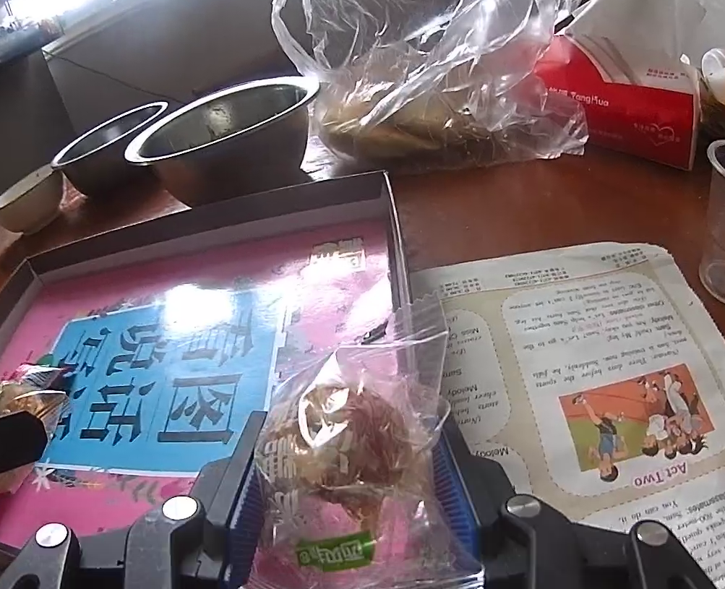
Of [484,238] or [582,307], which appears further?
[484,238]

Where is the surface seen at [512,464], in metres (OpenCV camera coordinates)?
(0.057, 0.064, 0.152)

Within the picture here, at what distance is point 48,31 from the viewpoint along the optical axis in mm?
797

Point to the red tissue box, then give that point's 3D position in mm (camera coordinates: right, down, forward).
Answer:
[619, 107], at (202, -148, 284)

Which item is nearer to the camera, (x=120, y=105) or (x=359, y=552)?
(x=359, y=552)

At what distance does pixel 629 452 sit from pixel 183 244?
286 millimetres

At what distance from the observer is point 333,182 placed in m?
0.265

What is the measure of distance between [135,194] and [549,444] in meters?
0.464

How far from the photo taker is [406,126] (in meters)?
0.316

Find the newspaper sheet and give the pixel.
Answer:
(612, 403)

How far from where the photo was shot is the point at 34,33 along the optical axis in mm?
738

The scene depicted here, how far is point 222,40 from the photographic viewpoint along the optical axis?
42.53 inches

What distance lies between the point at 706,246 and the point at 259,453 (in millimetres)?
247

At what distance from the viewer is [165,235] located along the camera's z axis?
0.284 m

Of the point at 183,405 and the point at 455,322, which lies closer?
the point at 183,405

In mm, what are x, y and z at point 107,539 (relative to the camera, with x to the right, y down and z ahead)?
(-50, 48, 66)

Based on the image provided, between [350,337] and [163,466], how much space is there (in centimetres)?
10.3

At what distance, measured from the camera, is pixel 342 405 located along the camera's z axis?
3.57 inches

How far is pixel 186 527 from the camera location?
0.069 m
